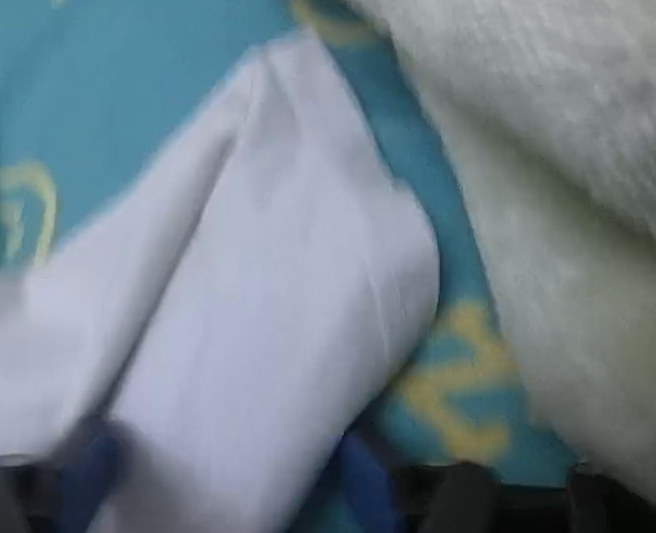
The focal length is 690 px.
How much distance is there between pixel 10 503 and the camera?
0.08 m

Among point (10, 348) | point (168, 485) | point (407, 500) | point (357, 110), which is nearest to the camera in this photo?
point (407, 500)

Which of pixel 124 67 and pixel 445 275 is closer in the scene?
pixel 445 275

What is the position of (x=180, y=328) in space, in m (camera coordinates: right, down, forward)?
(-0.032, 0.014, 0.148)

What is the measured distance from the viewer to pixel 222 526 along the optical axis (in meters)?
0.11

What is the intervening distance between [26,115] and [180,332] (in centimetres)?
15.6

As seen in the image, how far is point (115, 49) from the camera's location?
0.878ft

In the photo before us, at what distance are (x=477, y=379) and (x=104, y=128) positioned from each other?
0.518 ft

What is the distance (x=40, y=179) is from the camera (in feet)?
0.73

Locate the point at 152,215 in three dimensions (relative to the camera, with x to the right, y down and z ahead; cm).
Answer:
(-4.4, -1.3, 16.8)

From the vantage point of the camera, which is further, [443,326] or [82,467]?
[443,326]

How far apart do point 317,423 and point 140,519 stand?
3.9cm

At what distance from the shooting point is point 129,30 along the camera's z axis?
0.28 m

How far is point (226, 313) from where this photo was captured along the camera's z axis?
151mm

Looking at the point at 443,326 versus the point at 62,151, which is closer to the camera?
the point at 443,326

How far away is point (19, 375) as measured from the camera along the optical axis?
0.14m

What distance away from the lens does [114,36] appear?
0.28m

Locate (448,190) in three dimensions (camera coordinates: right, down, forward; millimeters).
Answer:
(32, -20, 177)

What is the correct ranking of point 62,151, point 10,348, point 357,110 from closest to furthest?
point 10,348 < point 357,110 < point 62,151

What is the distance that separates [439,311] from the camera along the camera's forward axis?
156 mm

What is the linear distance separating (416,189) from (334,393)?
6.4cm
